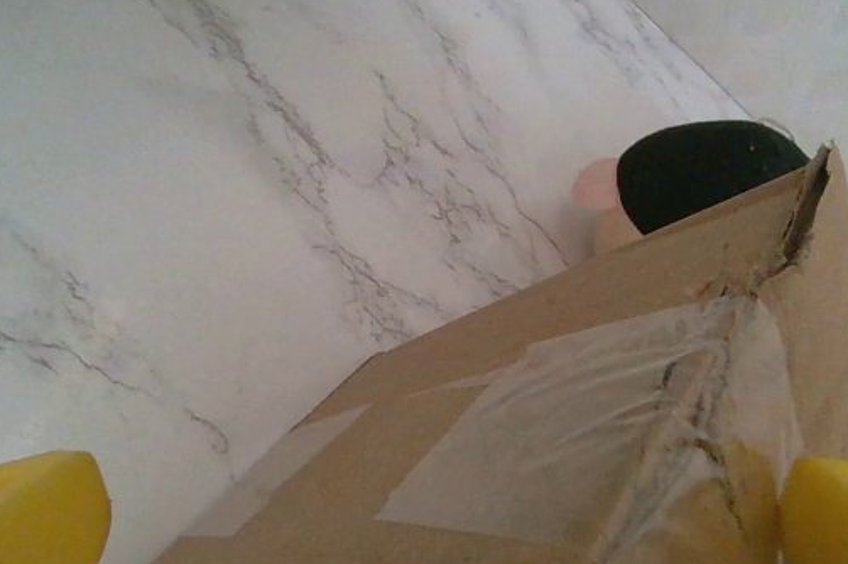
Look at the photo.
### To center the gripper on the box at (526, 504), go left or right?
Right.

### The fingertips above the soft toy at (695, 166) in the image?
Nope.

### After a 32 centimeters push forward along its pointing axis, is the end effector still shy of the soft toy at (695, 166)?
Nope.

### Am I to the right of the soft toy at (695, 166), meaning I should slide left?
Nope.

